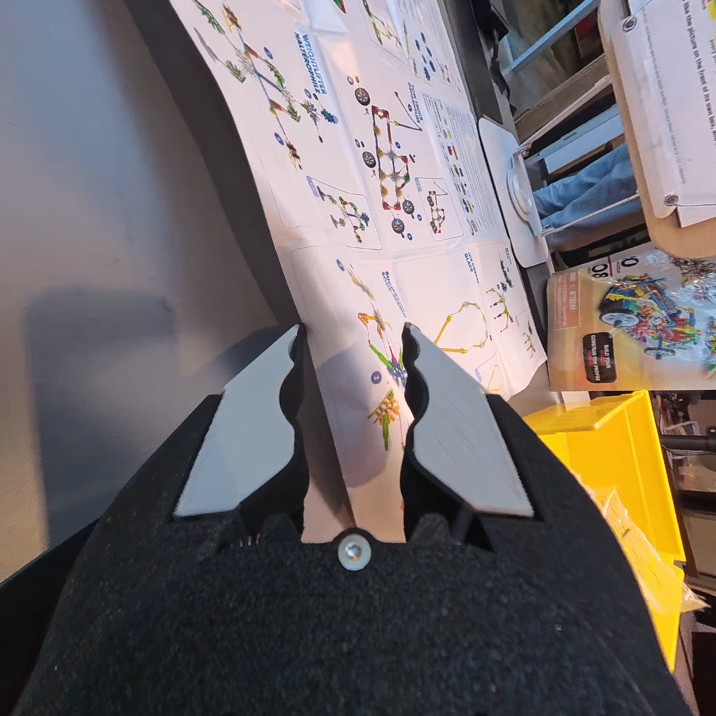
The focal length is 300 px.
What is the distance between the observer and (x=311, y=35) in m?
0.235

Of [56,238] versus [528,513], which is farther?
[56,238]

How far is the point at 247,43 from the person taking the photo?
0.191m

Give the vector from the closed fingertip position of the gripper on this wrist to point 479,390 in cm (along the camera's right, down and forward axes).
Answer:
(3.8, 2.5, -5.8)

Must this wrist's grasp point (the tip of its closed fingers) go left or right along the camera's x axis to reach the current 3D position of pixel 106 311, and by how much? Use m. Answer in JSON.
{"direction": "left", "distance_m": 0.107}

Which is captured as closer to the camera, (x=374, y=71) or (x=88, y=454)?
(x=88, y=454)

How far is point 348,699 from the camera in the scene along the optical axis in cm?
3.8

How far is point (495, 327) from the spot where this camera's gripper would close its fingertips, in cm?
26.9

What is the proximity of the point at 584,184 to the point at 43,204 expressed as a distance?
1798 millimetres

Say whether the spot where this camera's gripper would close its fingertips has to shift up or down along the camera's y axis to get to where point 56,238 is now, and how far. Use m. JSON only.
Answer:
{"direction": "up", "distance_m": 0.034}

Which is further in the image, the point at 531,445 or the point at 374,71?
the point at 374,71

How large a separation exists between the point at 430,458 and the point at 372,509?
0.466ft

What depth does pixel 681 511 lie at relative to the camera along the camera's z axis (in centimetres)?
148.1

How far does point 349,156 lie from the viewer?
242 millimetres

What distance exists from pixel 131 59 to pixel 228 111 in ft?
0.150

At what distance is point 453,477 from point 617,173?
5.756 feet

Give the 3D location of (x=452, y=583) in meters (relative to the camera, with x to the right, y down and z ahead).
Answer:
(0.015, 0.036, 0.048)

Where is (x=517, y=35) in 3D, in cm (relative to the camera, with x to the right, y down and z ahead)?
(179.8, -362.4, 338.1)

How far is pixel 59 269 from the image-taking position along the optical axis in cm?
12.0

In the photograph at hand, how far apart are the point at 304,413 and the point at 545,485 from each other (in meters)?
0.134

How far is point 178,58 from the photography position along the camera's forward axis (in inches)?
6.48

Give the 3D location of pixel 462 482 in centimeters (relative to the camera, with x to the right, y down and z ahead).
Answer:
(2.3, 2.8, 6.7)

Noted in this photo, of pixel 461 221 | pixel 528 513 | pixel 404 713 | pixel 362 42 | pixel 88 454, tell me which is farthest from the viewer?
pixel 461 221

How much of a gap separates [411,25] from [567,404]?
1.680 feet

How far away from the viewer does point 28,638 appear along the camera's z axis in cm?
8.8

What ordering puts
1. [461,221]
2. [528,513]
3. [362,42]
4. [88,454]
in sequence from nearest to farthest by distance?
[528,513]
[88,454]
[362,42]
[461,221]

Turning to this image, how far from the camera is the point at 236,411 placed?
86 millimetres
